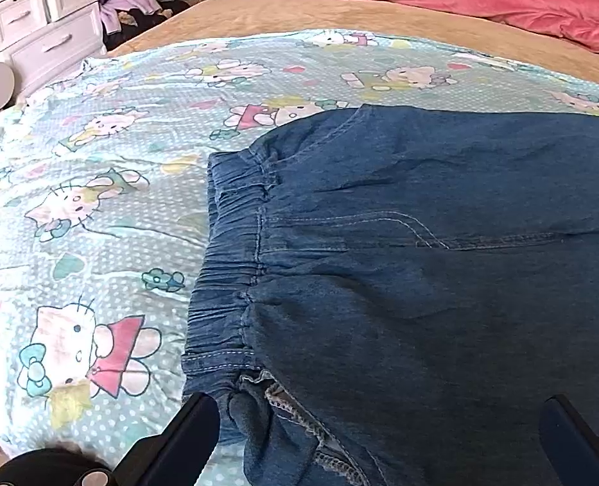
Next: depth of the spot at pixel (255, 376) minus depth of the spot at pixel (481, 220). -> roughly -0.07 m
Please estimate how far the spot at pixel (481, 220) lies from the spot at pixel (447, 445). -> roughly 0.15 m
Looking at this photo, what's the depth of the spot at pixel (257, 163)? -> roughly 0.28 m
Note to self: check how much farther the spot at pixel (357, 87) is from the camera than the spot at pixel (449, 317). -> roughly 0.24 m
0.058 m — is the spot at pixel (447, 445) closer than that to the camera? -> no
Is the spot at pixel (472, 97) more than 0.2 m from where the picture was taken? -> yes
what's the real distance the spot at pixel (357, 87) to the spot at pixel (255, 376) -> roughly 0.36 m
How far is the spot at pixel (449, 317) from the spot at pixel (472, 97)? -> roughly 0.31 m
